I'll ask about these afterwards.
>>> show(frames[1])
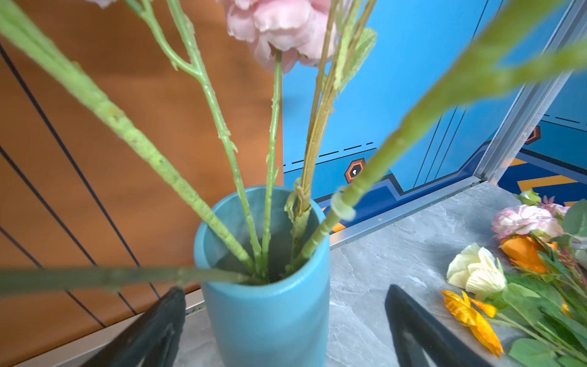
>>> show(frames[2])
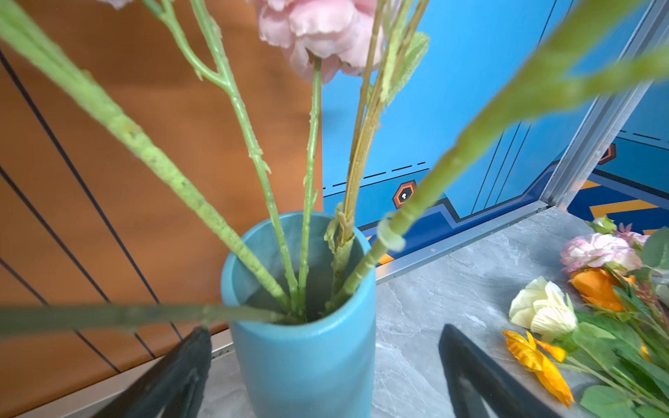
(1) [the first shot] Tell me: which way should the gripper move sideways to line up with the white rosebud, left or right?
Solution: Right.
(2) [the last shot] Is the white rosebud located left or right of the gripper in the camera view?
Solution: Right.
